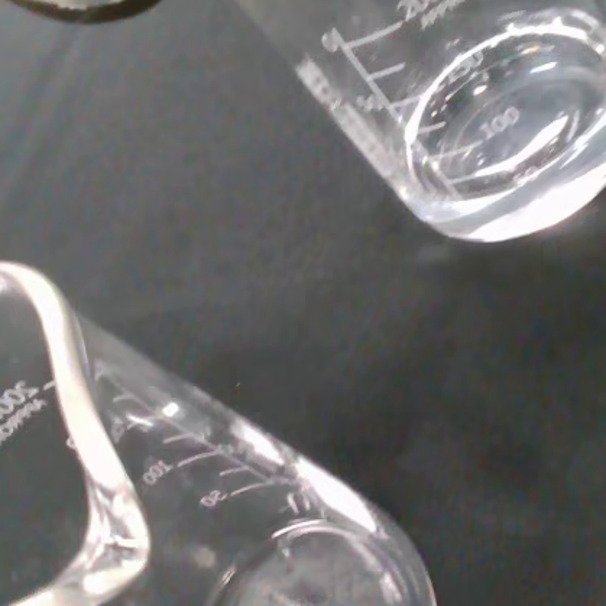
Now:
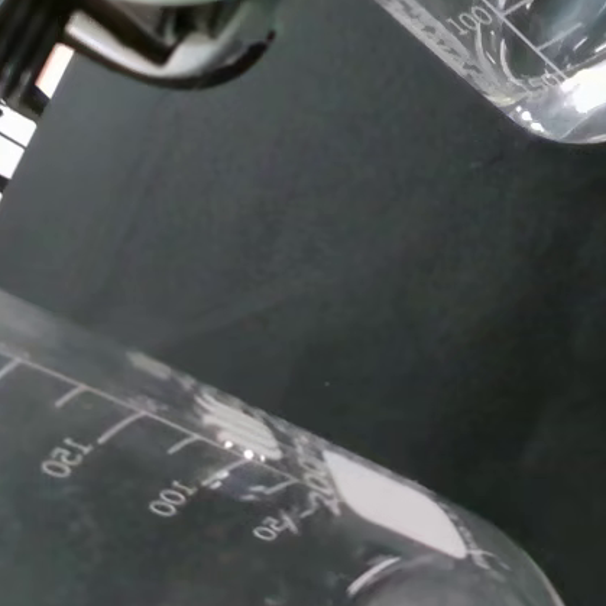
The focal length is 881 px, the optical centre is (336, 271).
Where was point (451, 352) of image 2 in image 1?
[349, 378]
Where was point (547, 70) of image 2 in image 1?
[448, 192]
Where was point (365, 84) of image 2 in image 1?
[275, 129]
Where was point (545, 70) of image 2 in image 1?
[447, 192]
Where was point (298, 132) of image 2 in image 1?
[208, 154]
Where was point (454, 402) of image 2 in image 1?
[350, 417]
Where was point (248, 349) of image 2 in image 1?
[159, 343]
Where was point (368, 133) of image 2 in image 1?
[278, 176]
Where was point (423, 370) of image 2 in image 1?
[325, 389]
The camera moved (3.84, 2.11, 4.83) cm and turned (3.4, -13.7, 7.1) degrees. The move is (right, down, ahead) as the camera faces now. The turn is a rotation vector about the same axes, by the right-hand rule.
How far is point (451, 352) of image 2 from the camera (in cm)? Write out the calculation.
In image 1: (349, 378)
Lens distortion: small
Without the rotation = (349, 378) rotated by (-3.4, 13.7, -7.1) degrees = (583, 420)
Shift in x = 583 - 451 = 132 px
Pixels from centre = 583 - 336 = 247 px
Depth = (focal length * move right - pixels from centre * move ahead) / shift = (881 * 3.84 - 247 * 4.83) / 132 = (3383.04 - 1193.01) / 132 = 2190.03 / 132 = 16.6 cm
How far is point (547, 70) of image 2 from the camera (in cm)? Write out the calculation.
In image 1: (448, 192)
Lens distortion: small
Without the rotation = (448, 192) rotated by (-3.4, 13.7, -7.1) degrees = (663, 214)
Shift in y = 214 - 70 = 144 px
Pixels from centre = 214 - 271 = -57 px
Depth = (focal length * move down - pixels from centre * move ahead) / shift = (881 * 2.11 - (-57) * 4.83) / 144 = (1858.91 - (-275.31)) / 144 = 2134.22 / 144 = 14.8 cm
